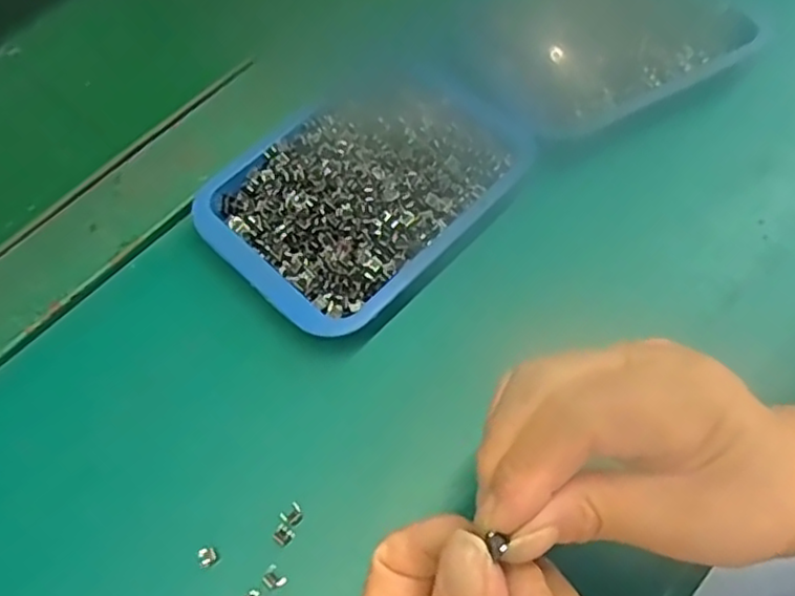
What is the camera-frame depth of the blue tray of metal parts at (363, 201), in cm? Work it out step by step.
Opposite edges: (249, 285), (459, 86)
True span across the line of sight ≈ 15.0 cm
Span in the image = √((459 − 249)² + (285 − 86)²) = 289 px
Focal length ≈ 680 px
Distance from the camera = focal length × true span / span in the image = 680 × 15.0 / 289 = 35.3 cm
